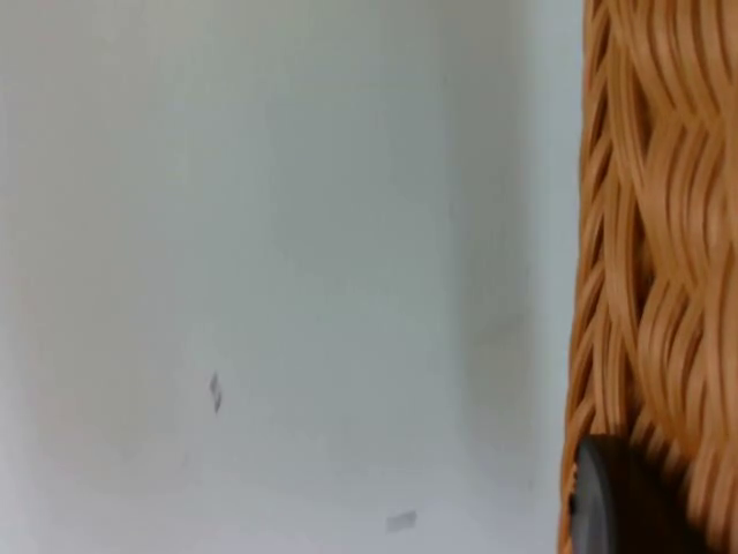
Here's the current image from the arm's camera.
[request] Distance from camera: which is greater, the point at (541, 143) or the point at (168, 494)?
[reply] point at (541, 143)
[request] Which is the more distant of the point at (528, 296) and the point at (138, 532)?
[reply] point at (528, 296)
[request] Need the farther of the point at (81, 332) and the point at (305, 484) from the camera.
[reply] point at (305, 484)
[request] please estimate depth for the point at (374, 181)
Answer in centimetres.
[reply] 28.8
